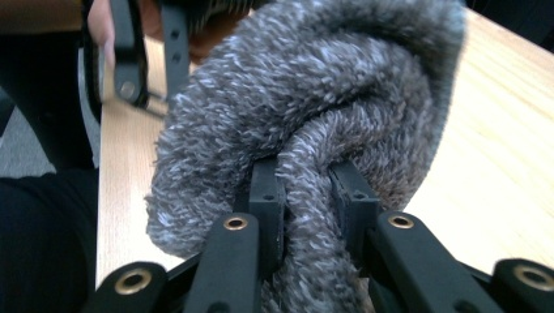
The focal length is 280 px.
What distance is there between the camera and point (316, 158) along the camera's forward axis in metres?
0.082

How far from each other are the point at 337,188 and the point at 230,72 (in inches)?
1.70

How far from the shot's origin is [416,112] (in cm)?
8.8

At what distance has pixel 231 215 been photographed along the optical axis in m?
0.070

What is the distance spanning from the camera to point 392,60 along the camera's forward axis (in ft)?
0.260

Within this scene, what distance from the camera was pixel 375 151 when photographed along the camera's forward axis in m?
0.091

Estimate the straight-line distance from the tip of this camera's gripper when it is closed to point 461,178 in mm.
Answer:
204

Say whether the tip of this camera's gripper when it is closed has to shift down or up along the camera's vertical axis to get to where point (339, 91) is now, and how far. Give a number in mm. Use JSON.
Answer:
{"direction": "up", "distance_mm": 26}

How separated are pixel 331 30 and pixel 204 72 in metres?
0.036

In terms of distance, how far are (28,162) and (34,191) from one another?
99.5cm

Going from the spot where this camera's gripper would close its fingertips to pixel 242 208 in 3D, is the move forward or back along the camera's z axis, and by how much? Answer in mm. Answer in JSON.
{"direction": "back", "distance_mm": 30}

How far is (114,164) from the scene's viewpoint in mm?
231

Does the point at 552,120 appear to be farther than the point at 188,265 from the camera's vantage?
Yes

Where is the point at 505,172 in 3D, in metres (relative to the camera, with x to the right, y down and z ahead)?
(0.206, 0.014, 0.253)

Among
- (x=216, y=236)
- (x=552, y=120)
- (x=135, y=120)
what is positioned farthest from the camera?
(x=552, y=120)

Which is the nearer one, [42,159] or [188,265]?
[188,265]

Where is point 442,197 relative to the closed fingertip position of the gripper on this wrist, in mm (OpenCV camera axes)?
(127, 25, 118)

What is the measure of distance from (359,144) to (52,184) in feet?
1.041

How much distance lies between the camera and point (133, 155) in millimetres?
238

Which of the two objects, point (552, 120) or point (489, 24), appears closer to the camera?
point (552, 120)

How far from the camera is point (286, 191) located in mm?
80

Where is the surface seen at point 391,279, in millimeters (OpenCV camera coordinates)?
(25, 27, 61)

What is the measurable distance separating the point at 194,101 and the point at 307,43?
0.113 ft

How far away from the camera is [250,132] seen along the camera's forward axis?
7.8 centimetres

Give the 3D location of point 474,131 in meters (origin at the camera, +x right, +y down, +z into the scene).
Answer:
(0.204, -0.027, 0.288)

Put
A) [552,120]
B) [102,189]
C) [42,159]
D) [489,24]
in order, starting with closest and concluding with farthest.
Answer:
[102,189] < [552,120] < [489,24] < [42,159]

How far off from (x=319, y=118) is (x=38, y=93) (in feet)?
1.397
